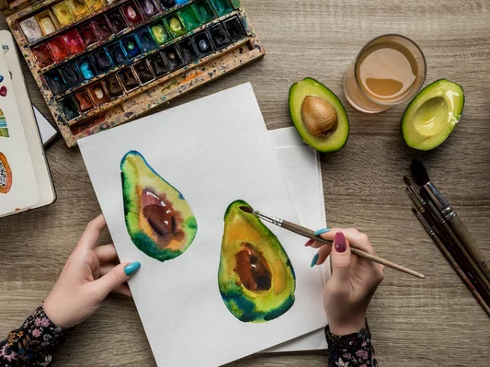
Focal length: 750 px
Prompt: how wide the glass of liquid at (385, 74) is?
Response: 7.5 centimetres

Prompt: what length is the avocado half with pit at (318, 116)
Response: 8.5 centimetres

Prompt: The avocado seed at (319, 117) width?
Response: 3.6 centimetres

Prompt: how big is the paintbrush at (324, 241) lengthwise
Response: 20.9 centimetres

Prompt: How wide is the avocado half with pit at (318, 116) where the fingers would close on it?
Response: 5.6 centimetres

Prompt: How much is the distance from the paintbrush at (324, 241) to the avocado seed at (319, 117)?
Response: 13.2 centimetres

